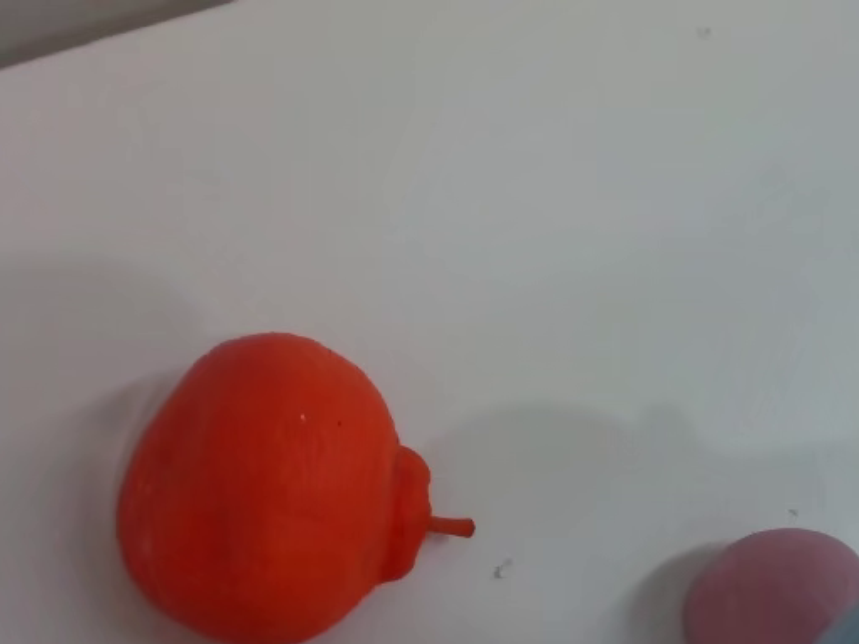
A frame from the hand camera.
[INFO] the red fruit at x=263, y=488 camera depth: 25cm
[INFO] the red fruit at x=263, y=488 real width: 8cm
